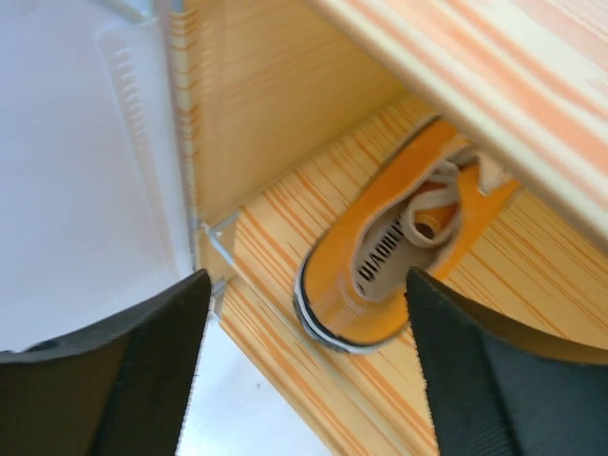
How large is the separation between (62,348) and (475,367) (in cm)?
9.0

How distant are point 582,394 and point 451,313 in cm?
4.8

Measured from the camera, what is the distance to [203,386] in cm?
31.6

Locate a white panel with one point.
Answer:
(86, 172)

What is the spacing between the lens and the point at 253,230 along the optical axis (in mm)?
226

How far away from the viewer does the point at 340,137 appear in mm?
273

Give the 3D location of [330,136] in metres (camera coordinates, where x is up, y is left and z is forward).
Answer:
(0.065, -0.014, 0.260)

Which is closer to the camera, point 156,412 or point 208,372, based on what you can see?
point 156,412

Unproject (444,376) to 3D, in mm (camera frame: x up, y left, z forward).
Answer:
(-42, -39, 107)

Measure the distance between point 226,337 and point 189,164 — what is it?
0.21 meters

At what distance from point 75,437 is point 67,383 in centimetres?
1.3

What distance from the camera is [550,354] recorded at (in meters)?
0.07

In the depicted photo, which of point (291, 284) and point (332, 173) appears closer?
point (291, 284)

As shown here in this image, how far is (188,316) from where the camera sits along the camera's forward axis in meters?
0.12

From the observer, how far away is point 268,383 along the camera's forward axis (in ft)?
1.08

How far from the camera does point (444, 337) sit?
10.6 cm

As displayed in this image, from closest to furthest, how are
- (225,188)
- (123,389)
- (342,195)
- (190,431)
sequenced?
1. (123,389)
2. (225,188)
3. (342,195)
4. (190,431)

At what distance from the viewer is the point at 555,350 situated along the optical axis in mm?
69
